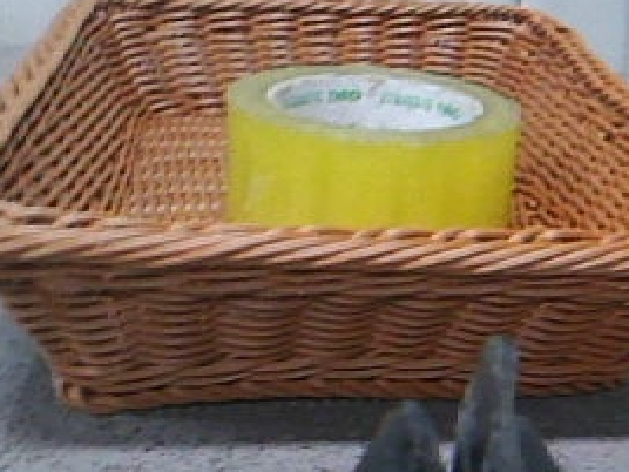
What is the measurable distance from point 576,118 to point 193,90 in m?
0.212

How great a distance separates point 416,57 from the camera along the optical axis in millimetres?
605

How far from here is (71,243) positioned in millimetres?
287

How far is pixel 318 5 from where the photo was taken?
599 mm

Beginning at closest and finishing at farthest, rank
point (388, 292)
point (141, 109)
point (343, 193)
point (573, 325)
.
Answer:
point (388, 292) < point (573, 325) < point (343, 193) < point (141, 109)

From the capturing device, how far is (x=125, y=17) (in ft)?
1.940

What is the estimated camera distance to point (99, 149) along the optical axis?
483 mm

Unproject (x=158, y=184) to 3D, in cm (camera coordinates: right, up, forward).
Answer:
(-6.5, 2.2, 50.2)

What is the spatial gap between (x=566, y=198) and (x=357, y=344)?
163mm

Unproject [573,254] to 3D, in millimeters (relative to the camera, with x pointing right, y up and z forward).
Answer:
(67, -5, 295)

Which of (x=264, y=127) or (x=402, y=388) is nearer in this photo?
(x=402, y=388)

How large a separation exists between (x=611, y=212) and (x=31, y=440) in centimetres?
21.5

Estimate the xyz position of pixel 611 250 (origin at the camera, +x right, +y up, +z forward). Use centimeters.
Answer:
(7.8, -0.4, 29.7)

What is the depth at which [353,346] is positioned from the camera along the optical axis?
326 mm

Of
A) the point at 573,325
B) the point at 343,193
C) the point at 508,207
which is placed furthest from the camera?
the point at 508,207

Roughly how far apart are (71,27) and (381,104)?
5.57 inches

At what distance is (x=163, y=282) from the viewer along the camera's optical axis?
29.7 centimetres

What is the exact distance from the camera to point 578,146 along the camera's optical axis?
18.31 inches

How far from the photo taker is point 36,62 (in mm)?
459

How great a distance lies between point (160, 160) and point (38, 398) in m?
0.202

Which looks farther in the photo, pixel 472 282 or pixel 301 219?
pixel 301 219

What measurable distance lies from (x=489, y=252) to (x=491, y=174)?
11.8 cm
